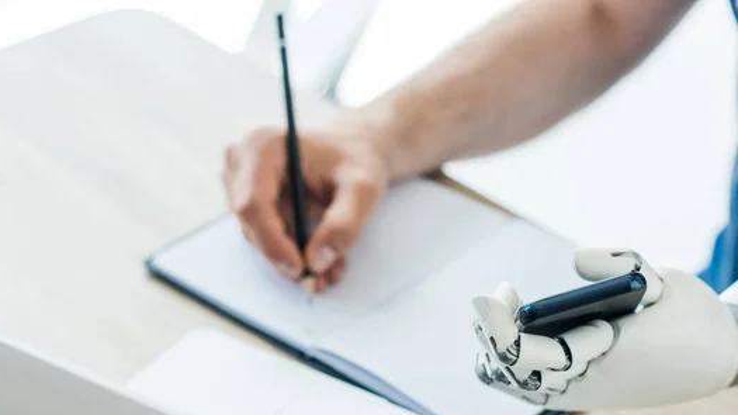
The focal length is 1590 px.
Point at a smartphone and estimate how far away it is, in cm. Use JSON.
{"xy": [584, 305], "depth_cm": 81.5}
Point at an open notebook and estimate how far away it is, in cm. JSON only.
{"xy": [392, 301], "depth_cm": 101.1}
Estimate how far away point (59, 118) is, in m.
1.199
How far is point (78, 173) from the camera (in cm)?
113.4
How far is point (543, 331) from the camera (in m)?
0.822
